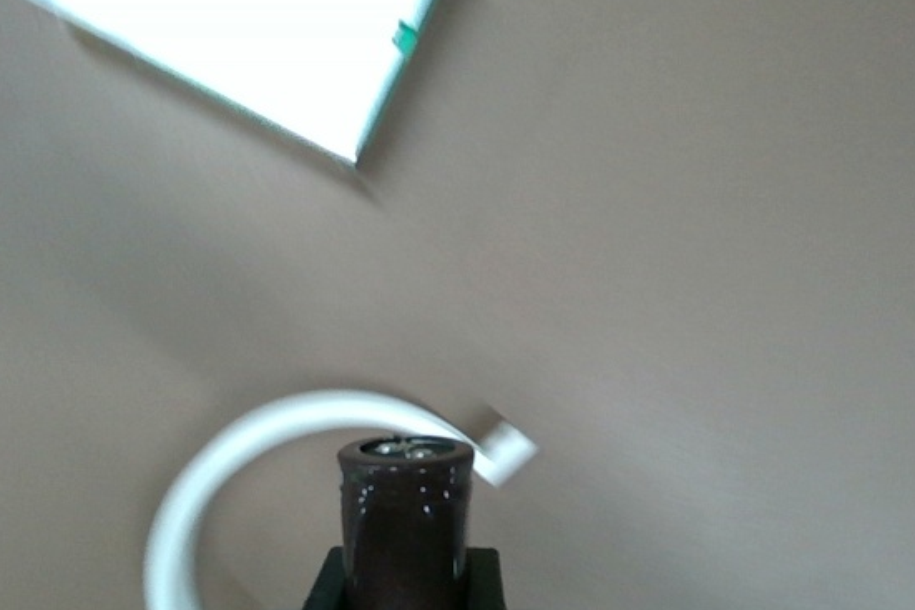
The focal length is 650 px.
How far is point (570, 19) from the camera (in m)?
0.273
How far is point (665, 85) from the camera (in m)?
0.281
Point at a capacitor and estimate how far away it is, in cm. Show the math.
Location: (406, 580)
Endpoints: (345, 590), (465, 594)
Size in pixels = sqrt((465 - 345)^2 + (594 - 590)^2) = 120 px
True size ≈ 2.5 cm
Depth = focal length * true size / size in pixels = 650 * 2.5 / 120 = 13.5 cm
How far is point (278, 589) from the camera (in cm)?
29.9
